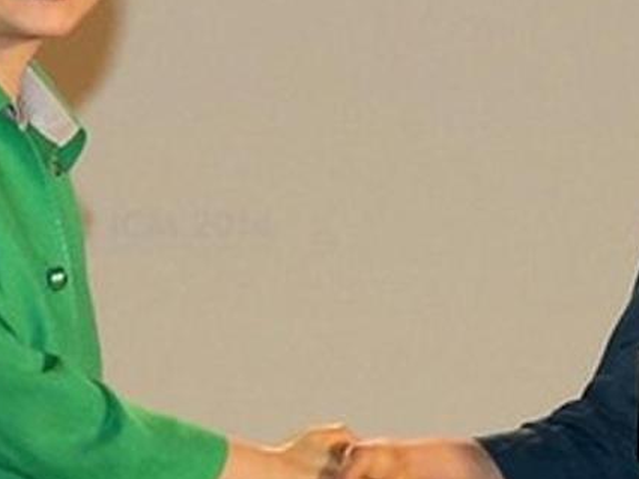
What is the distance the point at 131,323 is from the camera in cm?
995

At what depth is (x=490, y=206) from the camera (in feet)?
32.6

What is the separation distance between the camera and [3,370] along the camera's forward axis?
524 centimetres

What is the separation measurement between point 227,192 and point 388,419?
16.5 inches

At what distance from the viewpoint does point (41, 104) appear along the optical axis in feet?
18.4

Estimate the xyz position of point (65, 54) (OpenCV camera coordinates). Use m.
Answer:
(-0.38, -0.28, 9.91)

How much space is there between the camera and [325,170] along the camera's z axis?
9.93 m

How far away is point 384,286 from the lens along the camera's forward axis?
9933mm

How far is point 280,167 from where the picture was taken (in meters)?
9.93

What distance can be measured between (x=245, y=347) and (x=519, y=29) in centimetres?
63

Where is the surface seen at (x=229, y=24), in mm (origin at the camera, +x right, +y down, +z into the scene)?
(-136, -325, 9926)

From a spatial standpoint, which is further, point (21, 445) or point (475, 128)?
point (475, 128)

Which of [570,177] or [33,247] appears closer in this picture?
[33,247]

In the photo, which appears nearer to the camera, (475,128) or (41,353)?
(41,353)

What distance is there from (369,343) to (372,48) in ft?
1.46

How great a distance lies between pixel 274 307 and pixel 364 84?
1.19 ft

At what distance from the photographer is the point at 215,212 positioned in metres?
9.92

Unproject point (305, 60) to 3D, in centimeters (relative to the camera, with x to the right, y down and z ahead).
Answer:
(-2, -27, 992)

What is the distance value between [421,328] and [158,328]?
0.40 meters

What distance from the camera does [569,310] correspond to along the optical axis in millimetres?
9949

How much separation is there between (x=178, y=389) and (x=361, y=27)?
61cm
